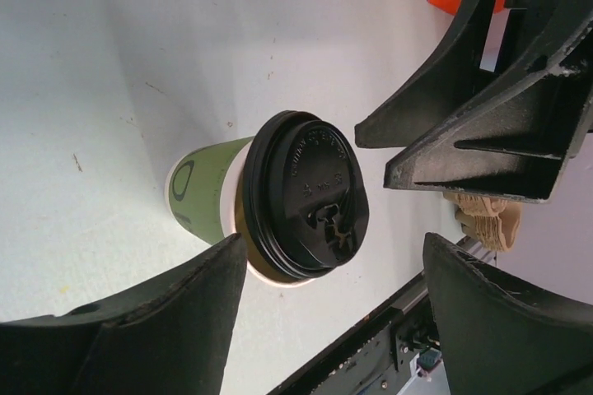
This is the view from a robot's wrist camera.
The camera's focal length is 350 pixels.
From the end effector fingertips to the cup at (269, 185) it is 0.040 m.
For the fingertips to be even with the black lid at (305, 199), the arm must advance 0.031 m.
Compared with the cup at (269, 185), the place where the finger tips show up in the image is lower.
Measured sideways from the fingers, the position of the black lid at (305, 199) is 0.014 m left.
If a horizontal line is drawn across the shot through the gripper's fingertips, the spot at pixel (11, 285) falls below it.
